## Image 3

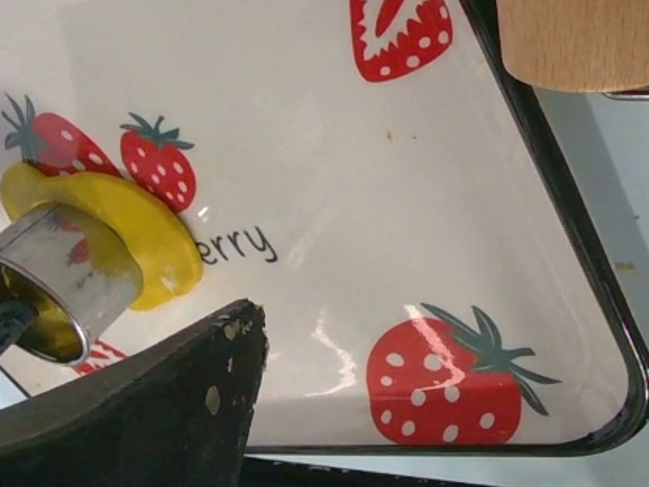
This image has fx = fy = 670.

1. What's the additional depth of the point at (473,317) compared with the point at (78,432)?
5.6 in
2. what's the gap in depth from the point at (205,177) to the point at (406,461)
2.4 in
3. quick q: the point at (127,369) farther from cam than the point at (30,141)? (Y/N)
N
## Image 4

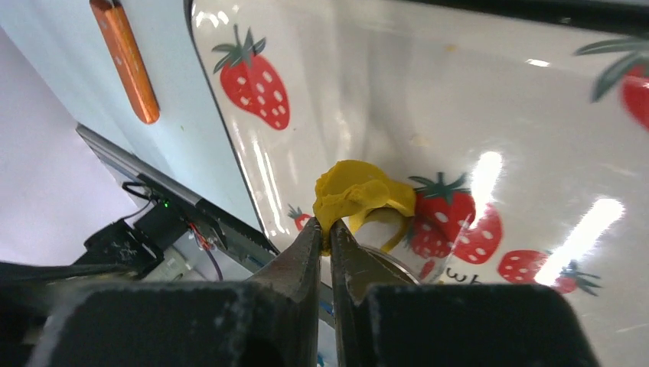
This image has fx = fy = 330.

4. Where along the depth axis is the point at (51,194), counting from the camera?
25.3 in
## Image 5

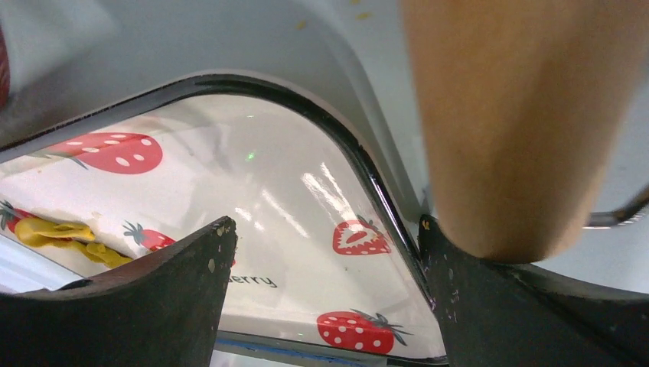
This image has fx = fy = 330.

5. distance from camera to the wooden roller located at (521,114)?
3.4 in
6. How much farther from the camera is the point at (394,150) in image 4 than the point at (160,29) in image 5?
2.3 in
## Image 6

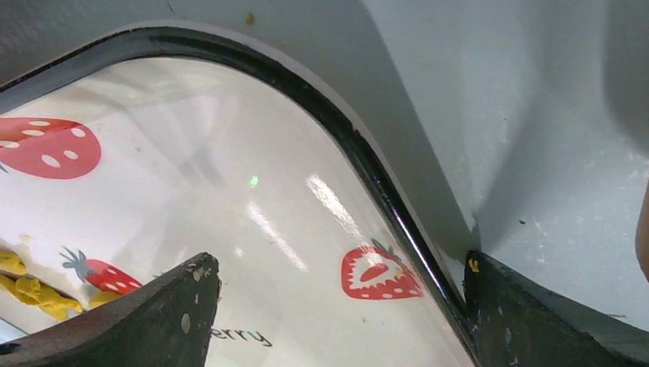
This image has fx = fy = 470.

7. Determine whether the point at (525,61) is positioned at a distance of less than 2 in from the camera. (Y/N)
N
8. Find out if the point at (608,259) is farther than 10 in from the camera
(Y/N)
N
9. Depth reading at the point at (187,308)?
4.7 in
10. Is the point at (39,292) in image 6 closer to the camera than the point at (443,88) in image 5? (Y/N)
N
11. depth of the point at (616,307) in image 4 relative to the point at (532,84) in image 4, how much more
1.6 in
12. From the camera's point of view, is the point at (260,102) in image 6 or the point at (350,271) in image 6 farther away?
The point at (350,271) in image 6
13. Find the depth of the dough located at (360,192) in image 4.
5.2 in
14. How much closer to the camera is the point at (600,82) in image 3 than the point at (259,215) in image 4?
7.3 in
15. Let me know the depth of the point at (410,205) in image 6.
5.2 in
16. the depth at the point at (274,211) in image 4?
11.7 in
